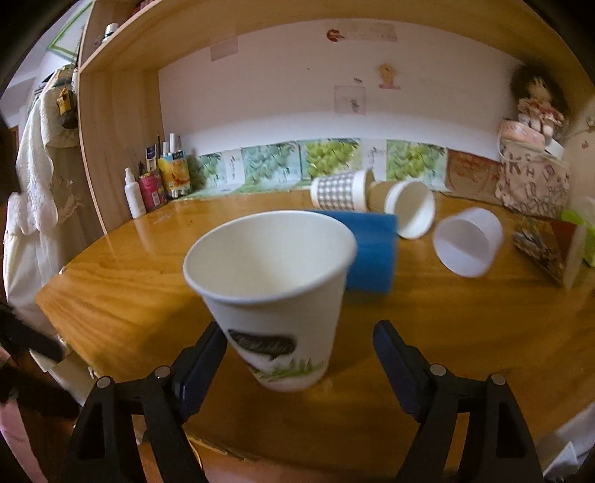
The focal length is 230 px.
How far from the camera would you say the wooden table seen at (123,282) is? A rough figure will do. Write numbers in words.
Twenty-three centimetres.
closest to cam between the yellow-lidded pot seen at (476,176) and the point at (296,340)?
Yellow-lidded pot not found.
